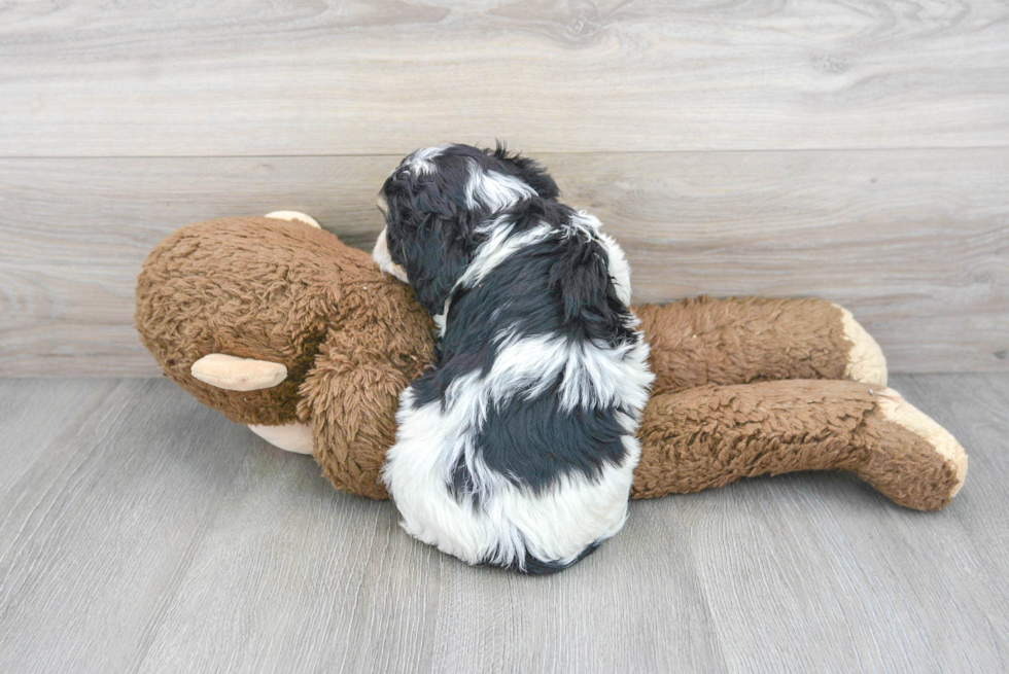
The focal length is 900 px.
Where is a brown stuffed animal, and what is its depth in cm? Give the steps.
Location: (371, 342)
Opposite edges: (142, 311), (964, 453)
Apparent size = √((964 - 142)² + (453 - 311)²) = 834 px
Actual size ≈ 56.9 cm
Distance = focal length · actual size / apparent size = 900 · 56.9 / 834 = 61.4 cm
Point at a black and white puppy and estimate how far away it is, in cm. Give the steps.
Location: (512, 364)
Opposite edges: (484, 151), (540, 571)
Apparent size = √((540 - 484)² + (571 - 151)²) = 424 px
Actual size ≈ 26.3 cm
Distance = focal length · actual size / apparent size = 900 · 26.3 / 424 = 55.8 cm
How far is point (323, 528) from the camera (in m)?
0.619
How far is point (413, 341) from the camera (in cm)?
60.7
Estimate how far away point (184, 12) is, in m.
0.653
